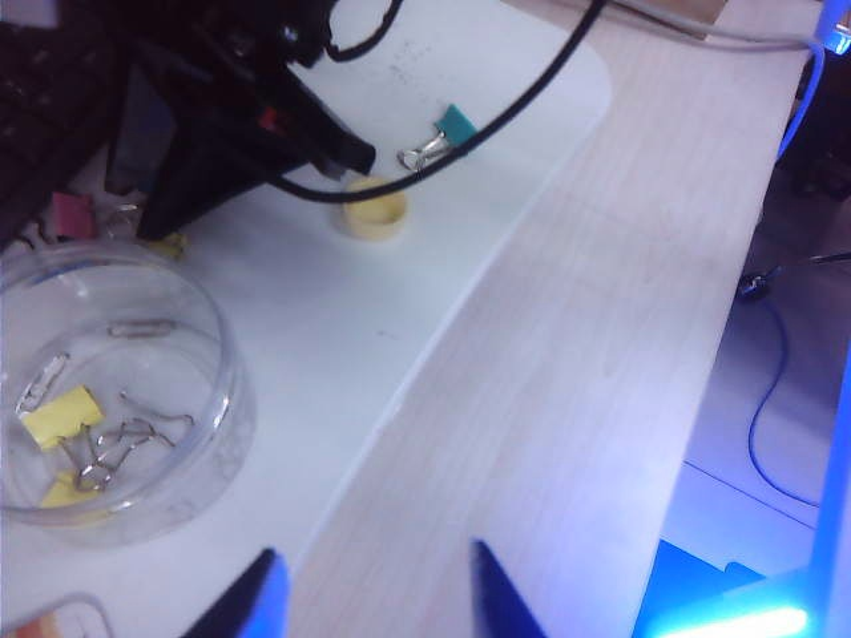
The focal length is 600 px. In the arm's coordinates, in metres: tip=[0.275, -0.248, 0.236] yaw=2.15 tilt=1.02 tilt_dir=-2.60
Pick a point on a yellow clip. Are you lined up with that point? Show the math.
Yellow clip: at (60, 419)
Spot straight below the gripper: (381, 629)
Error right in the picture ≈ -0.137 m
Error up in the picture ≈ 0.072 m
Picture right, in the arm's axes = (cos(yaw), sin(yaw)) = (cos(2.15), sin(2.15)) = (-0.547, 0.837)
Picture up, in the arm's axes = (-sin(yaw), cos(yaw)) = (-0.837, -0.547)
Move = error right × picture right + error up × picture up = -0.137 × (-0.547, 0.837) + 0.072 × (-0.837, -0.547) = (0.015, -0.154) m
New position = tip + move = (0.275, -0.248) + (0.015, -0.154) = (0.290, -0.402) m
Distance to move = √(0.015² + (-0.154)²) = 0.155 m
Lined up (within 0.02 m)? 0.155 ≥ 0.02, so no
